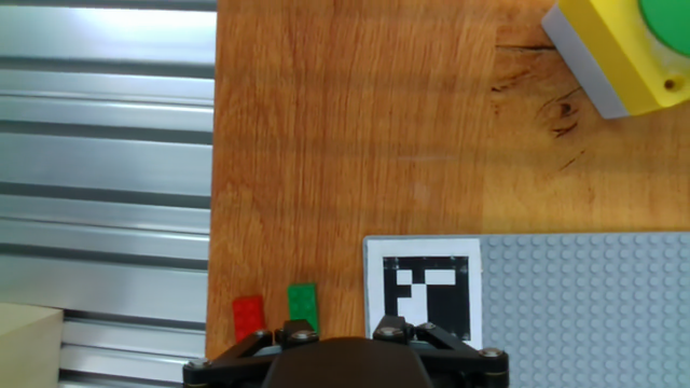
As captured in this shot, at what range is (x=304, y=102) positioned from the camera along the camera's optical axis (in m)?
0.291

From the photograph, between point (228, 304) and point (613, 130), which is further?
point (228, 304)

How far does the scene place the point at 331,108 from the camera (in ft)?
0.949

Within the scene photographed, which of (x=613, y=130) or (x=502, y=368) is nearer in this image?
(x=502, y=368)

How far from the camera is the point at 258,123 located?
0.294 m

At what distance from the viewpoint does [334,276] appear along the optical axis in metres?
0.296

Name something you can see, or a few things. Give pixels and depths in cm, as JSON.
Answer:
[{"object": "red block", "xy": [248, 316], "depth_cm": 29.2}, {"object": "green block", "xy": [304, 305], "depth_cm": 28.8}]

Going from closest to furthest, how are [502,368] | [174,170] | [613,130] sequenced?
[502,368], [613,130], [174,170]

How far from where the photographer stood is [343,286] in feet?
0.971

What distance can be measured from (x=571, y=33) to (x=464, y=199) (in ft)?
0.336

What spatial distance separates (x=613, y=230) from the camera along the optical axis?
0.914 feet

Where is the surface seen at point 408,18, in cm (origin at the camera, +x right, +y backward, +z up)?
(3.4, -28.2, 10.5)

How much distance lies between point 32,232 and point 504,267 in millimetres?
296

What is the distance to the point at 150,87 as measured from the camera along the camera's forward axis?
0.984ft

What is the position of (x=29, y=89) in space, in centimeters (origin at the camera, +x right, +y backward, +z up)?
(-20.2, -30.8, 7.0)

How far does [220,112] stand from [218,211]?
6.1 centimetres

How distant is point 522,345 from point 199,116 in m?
0.236

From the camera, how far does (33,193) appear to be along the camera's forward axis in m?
0.312
